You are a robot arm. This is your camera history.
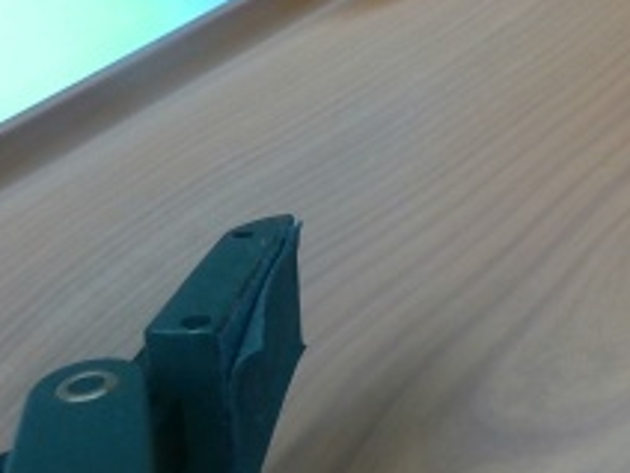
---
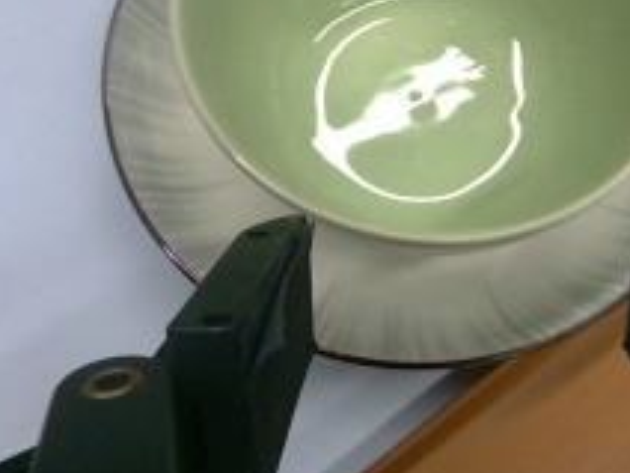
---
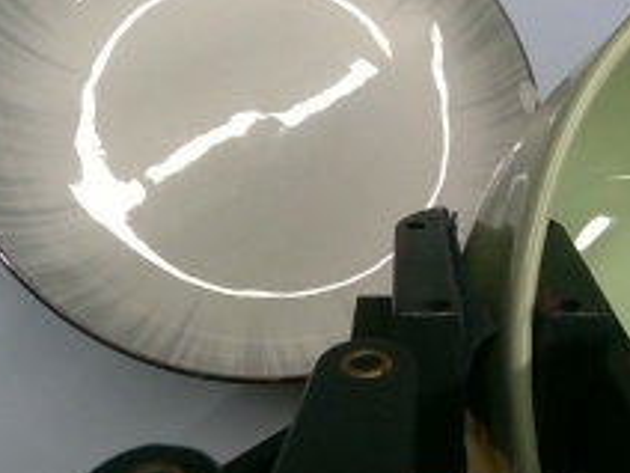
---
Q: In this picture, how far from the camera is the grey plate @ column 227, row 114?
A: Estimated at 22.7 centimeters.
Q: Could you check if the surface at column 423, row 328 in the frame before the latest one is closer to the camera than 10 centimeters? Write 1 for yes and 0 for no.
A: 0
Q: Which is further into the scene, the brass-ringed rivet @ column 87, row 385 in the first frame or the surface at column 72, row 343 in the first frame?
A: The surface at column 72, row 343 in the first frame lies farther out.
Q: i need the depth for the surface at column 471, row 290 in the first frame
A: 15.6 centimeters.
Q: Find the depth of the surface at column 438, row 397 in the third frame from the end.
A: It's about 14.7 centimeters away.
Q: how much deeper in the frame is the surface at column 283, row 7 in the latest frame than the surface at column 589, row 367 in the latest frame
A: Estimated 16.7 centimeters.
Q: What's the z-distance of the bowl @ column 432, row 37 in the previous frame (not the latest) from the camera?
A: About 21.7 centimeters from the camera.
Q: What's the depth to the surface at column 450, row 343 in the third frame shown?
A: 7.7 centimeters.
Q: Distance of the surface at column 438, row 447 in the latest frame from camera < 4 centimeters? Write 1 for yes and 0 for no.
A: 0
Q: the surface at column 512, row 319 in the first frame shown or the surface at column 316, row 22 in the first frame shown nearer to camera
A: Looks like the surface at column 512, row 319 in the first frame shown.
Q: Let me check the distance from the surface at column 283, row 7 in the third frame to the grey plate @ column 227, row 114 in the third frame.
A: Approximately 4.8 centimeters.
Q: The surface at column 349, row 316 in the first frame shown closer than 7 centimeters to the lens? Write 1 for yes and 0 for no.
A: 0
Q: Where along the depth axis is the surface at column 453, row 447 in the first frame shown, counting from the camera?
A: 14.3 centimeters from the camera.
